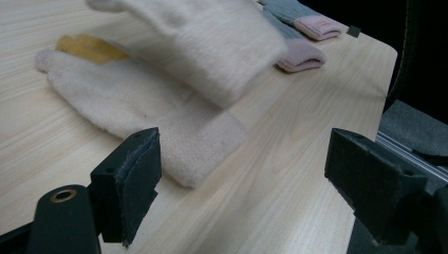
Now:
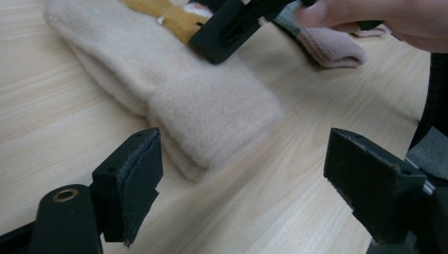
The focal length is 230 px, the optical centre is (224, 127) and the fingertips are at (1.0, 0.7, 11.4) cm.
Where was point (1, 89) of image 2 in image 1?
[8, 141]
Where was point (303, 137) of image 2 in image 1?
[281, 135]
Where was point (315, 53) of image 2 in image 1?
[280, 62]
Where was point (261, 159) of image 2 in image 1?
[246, 160]
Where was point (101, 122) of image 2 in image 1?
[100, 153]
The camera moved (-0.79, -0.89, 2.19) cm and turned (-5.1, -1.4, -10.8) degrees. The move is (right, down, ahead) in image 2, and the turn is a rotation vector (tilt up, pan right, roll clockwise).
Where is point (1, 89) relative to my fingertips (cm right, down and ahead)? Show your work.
In image 1: (8, 141)
Lens distortion: small
With the camera's turn undone = (8, 141) rotated by (5.1, 1.4, 10.8) degrees = (20, 81)
Disparity in x = 20 - 1 = 19 px
Pixels from centre = 20 - 224 = -204 px
Depth = (focal length · move right - pixels from centre · move ahead) / disparity = (230 · (-0.79) - (-204) · 2.19) / 19 = (-181.7 - (-446.76)) / 19 = 265.06 / 19 = 14.0 cm
Right of the camera = (x - centre x) · depth / focal length = (1 - 224) · 14.0 / 230 = -13.6 cm
Down from the camera = (y - centre y) · depth / focal length = (89 - 127) · 14.0 / 230 = -2.3 cm
Offset = (right, down, depth) - fingertips = (-13.6, -2.3, 14.0) - (1.0, 0.7, 11.4) = (-14.6, -3.0, 2.6) cm
If I closed now, would that point be between the fingertips? no
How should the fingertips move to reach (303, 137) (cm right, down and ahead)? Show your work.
In image 1: (281, 135)
Lens distortion: small
With the camera's turn undone = (281, 135) rotated by (5.1, 1.4, 10.8) degrees = (286, 126)
Disparity in x = 286 - 303 = -17 px
Pixels from centre = 286 - 224 = 62 px
Depth = (focal length · move right - pixels from centre · move ahead) / disparity = (230 · (-0.79) - 62 · 2.19) / (-17) = (-181.7 - 135.78) / (-17) = -317.48 / (-17) = 18.7 cm
Right of the camera = (x - centre x) · depth / focal length = (303 - 224) · 18.7 / 230 = 6.4 cm
Down from the camera = (y - centre y) · depth / focal length = (137 - 127) · 18.7 / 230 = 0.8 cm
Offset = (right, down, depth) - fingertips = (6.4, 0.8, 18.7) - (1.0, 0.7, 11.4) = (5.4, 0.1, 7.3) cm
If I closed now, would that point be between the fingertips? no
